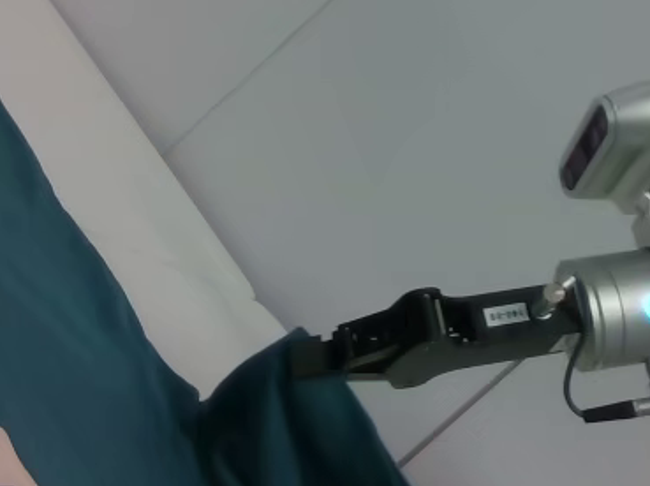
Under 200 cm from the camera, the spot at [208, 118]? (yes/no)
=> yes
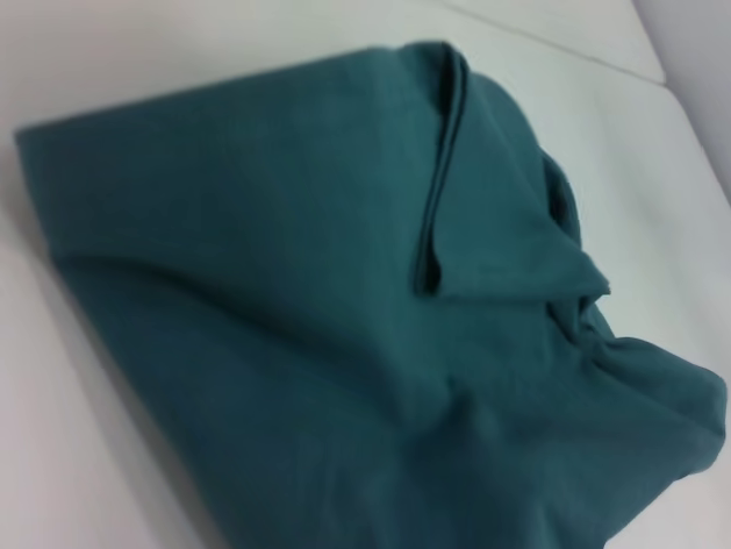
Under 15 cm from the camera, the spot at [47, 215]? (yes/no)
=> no
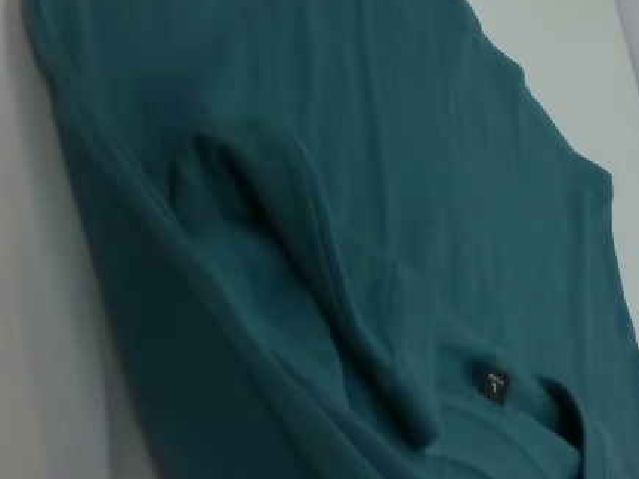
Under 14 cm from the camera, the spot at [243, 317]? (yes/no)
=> no
